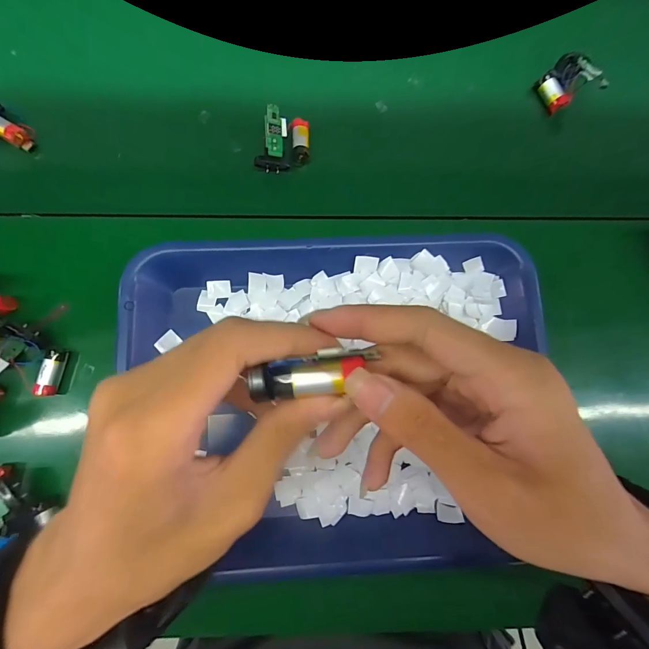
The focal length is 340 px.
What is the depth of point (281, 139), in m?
0.305
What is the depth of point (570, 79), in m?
0.321
